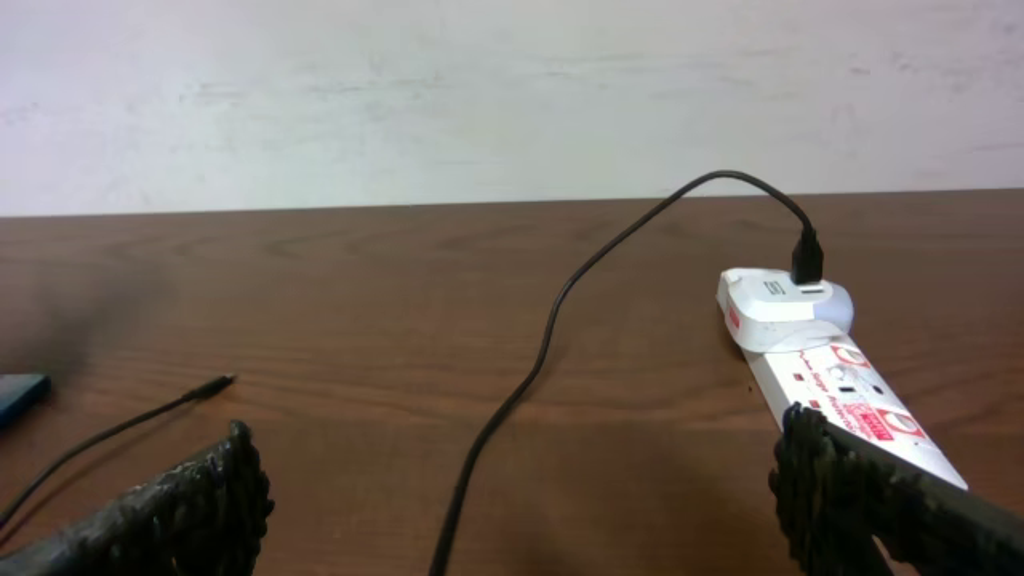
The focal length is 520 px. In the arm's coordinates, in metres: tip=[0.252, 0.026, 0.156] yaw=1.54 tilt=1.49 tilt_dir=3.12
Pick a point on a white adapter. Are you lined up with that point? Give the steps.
White adapter: pixel (788, 319)
Where the gripper would land, going straight down: below the image
Error right in the image ≈ 0.159 m
Error up in the image ≈ 0.197 m
Image right, in the arm's axes = (cos(yaw), sin(yaw)) = (cos(1.54), sin(1.54)) = (0.031, 1.000)
Image up, in the arm's axes = (-sin(yaw), cos(yaw)) = (-1.000, 0.031)
Move = error right · image right + error up · image up = 0.159 · (0.031, 1.000) + 0.197 · (-1.000, 0.031) = (-0.192, 0.165) m
New position = tip + move = (0.252, 0.026) + (-0.192, 0.165) = (0.060, 0.191) m
Distance to move = √((-0.192)² + 0.165²) = 0.253 m
Lined up (within 0.02 m)? 0.253 ≥ 0.02, so no
